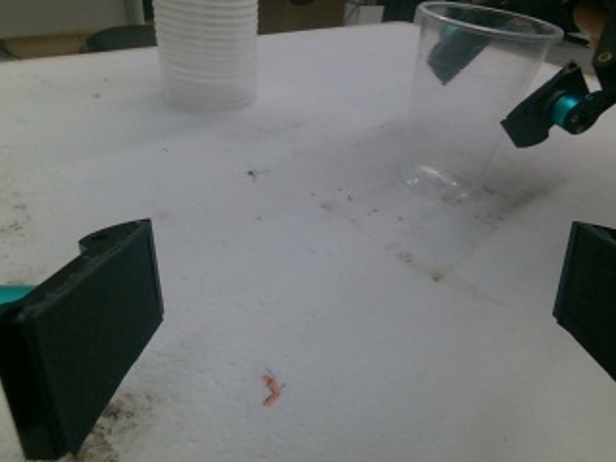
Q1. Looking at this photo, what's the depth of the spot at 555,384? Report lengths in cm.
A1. 14.4 centimetres

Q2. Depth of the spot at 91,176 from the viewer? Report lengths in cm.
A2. 21.7 centimetres

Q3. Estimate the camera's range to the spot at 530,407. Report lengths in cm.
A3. 13.5 centimetres

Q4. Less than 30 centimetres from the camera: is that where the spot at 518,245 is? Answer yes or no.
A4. yes

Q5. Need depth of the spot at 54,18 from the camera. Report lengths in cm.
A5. 151.5 centimetres

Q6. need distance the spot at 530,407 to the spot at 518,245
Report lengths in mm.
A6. 96 millimetres

